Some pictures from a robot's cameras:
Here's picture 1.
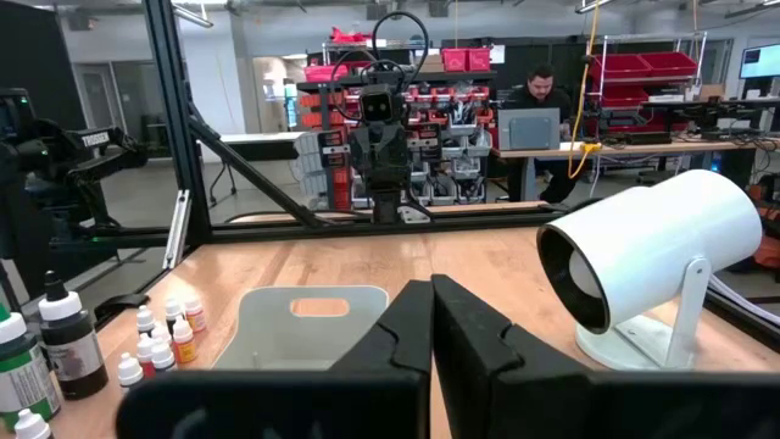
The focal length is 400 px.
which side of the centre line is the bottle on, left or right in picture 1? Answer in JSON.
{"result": "left"}
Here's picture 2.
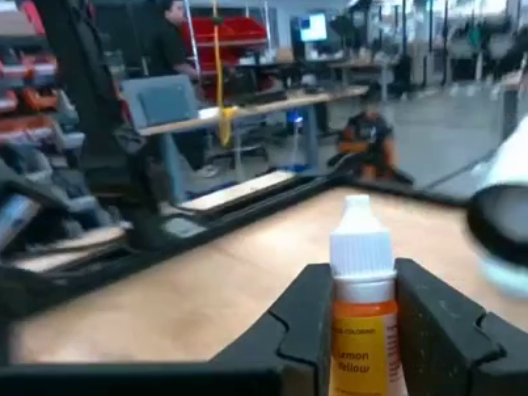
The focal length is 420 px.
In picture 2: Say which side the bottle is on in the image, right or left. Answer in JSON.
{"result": "right"}
